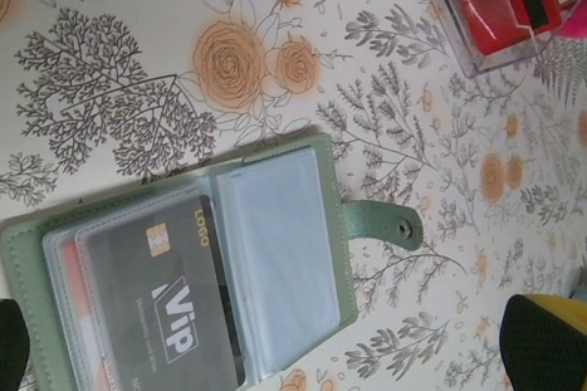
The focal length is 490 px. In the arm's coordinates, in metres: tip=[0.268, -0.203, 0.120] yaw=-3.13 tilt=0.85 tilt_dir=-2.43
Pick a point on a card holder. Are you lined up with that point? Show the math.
Card holder: at (37, 254)
Spot straight below the gripper: (81, 256)
Offset right in the image ≈ -0.011 m
Offset up in the image ≈ 0.001 m
Image right, in the arm's axes = (cos(yaw), sin(yaw)) = (cos(-3.13), sin(-3.13)) = (-1.000, -0.012)
Image up, in the arm's axes = (-sin(yaw), cos(yaw)) = (0.012, -1.000)
Move = offset right · image right + offset up · image up = -0.011 · (-1.000, -0.012) + 0.001 · (0.012, -1.000) = (0.011, -0.001) m
New position = tip + move = (0.268, -0.203) + (0.011, -0.001) = (0.279, -0.204) m
Distance to move = √(0.011² + (-0.001)²) = 0.011 m
Lined up (within 0.02 m)? 0.011 < 0.02, so yes
